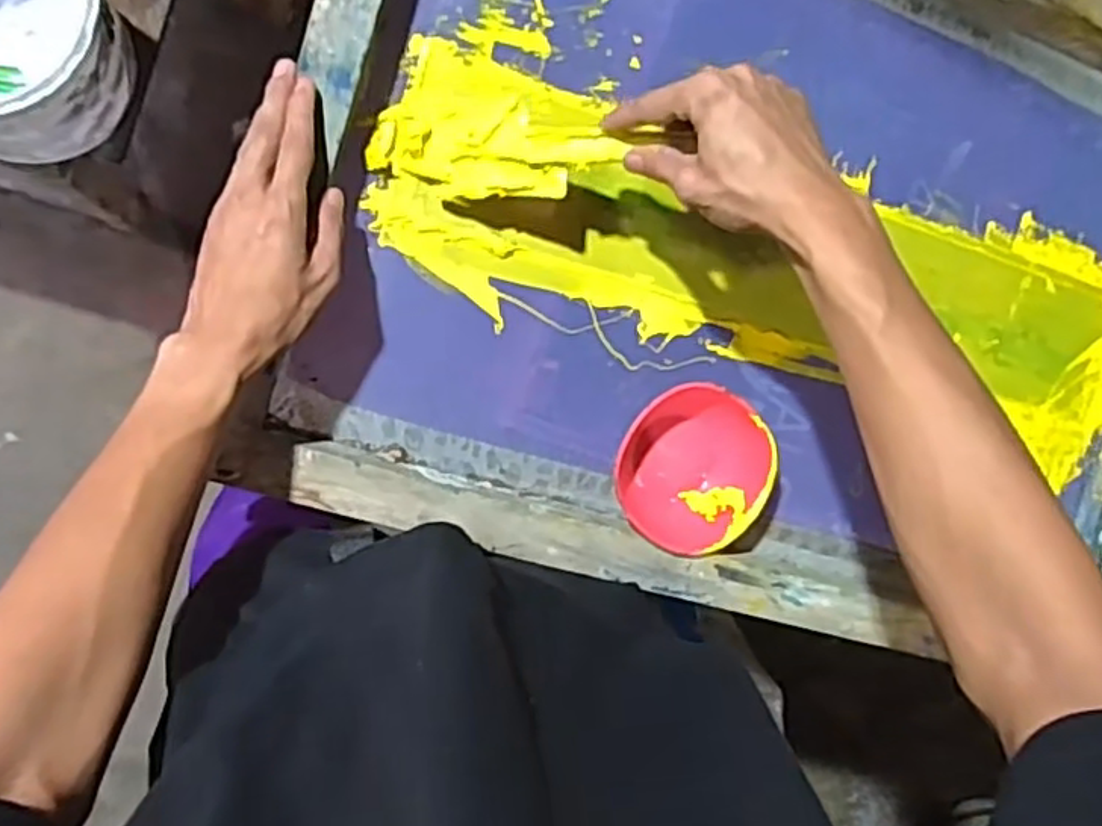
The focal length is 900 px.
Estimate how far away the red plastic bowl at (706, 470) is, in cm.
63.6
